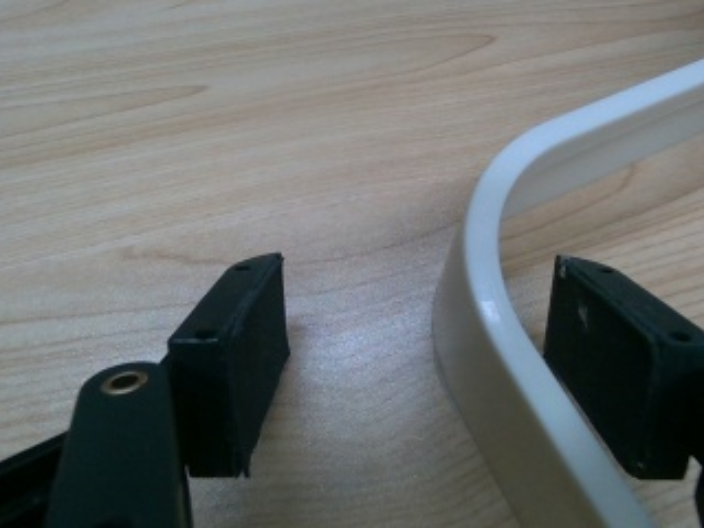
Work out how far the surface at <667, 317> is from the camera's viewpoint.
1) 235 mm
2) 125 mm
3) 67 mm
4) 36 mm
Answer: 3) 67 mm
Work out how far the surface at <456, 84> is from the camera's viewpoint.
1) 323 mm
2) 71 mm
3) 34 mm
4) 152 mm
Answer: 4) 152 mm
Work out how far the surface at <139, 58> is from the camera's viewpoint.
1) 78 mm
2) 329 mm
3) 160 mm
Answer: 3) 160 mm
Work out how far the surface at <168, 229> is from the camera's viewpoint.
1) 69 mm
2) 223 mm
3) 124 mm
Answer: 3) 124 mm
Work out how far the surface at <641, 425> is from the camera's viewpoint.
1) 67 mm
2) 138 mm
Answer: 1) 67 mm
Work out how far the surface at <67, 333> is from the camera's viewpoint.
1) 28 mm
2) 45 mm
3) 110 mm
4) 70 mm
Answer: 3) 110 mm
